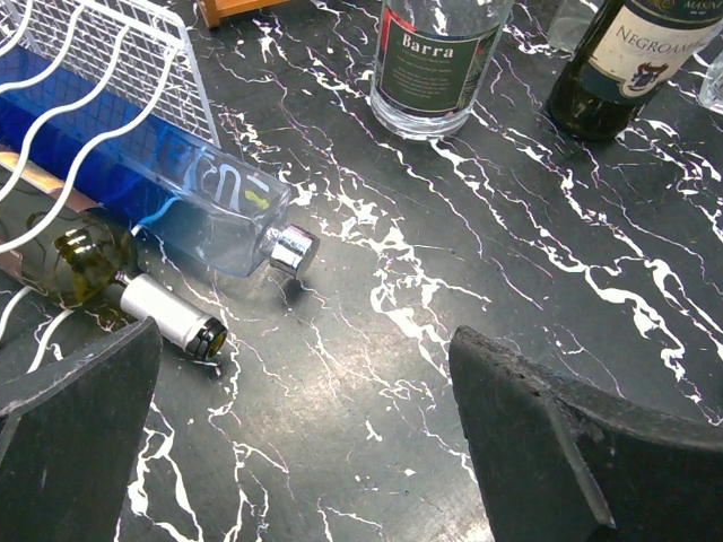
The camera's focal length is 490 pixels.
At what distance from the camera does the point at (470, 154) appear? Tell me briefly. The camera is separated from the point at (470, 154) by 17.4 inches.
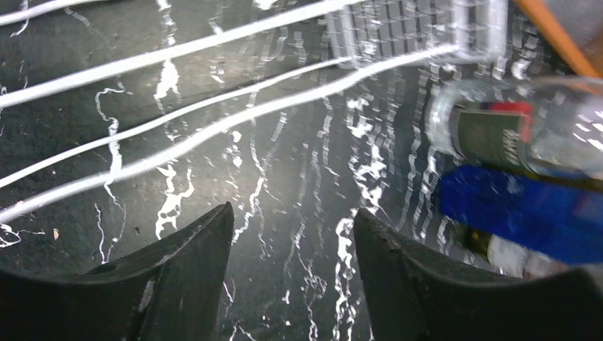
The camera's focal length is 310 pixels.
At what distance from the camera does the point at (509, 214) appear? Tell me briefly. The camera is separated from the point at (509, 214) by 13.5 inches.
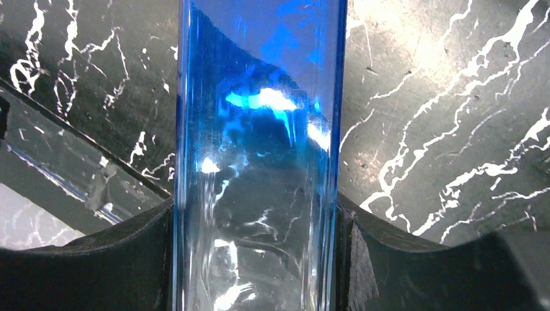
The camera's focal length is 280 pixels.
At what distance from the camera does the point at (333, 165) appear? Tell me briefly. The camera is separated from the point at (333, 165) by 4.1 inches.
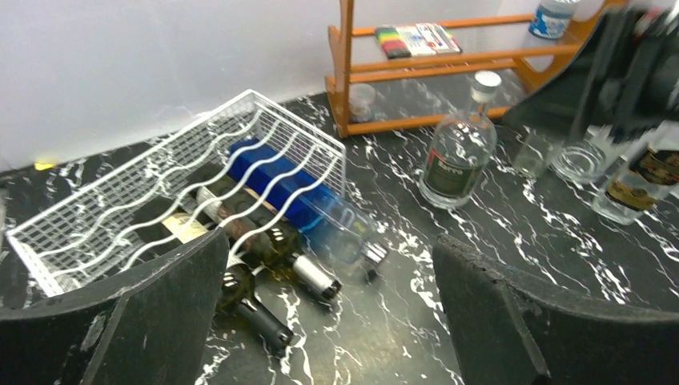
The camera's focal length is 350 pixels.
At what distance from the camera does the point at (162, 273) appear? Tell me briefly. The camera is separated from the point at (162, 273) by 3.7 inches.
